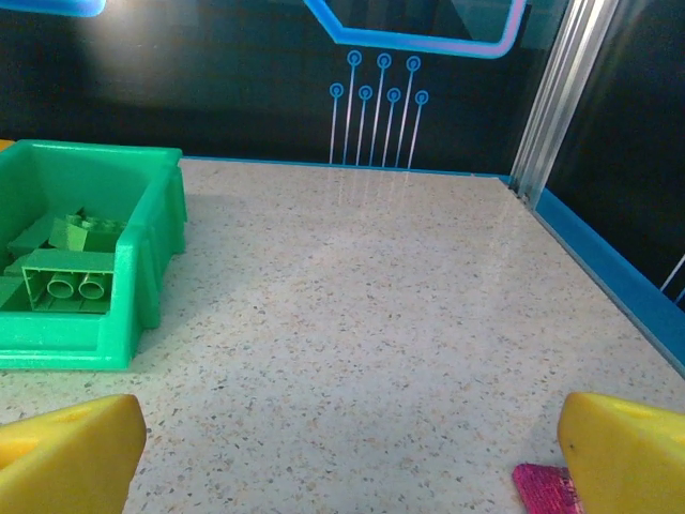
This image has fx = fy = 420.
Tell me the distance between the camera and point (x=82, y=205). (Unit: mm) Just the number.
338

Which is nearer to us in this shot, point (x=382, y=213) or point (x=644, y=426)?
point (x=644, y=426)

Along the viewing direction, how far away is point (x=664, y=200) (mm)? Just the number.
399

